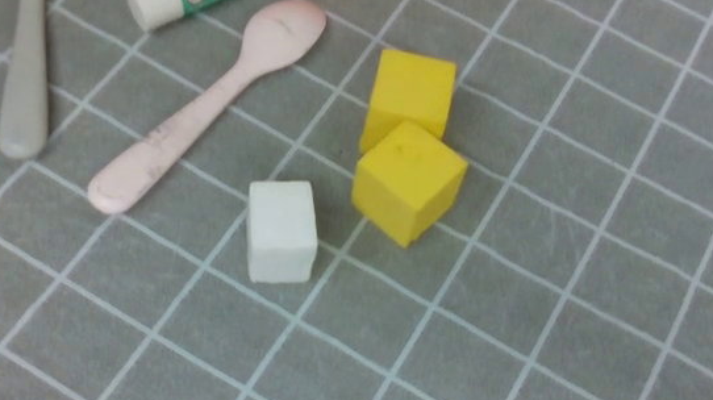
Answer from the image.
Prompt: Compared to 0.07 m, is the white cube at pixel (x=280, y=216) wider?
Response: no

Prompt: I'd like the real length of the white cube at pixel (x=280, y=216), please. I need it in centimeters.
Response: 4.5 cm

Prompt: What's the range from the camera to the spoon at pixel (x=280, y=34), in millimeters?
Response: 407 mm

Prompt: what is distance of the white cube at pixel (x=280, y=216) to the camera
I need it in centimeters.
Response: 33.6 cm

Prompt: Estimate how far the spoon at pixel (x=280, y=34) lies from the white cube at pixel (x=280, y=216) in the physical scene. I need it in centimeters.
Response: 12.2 cm

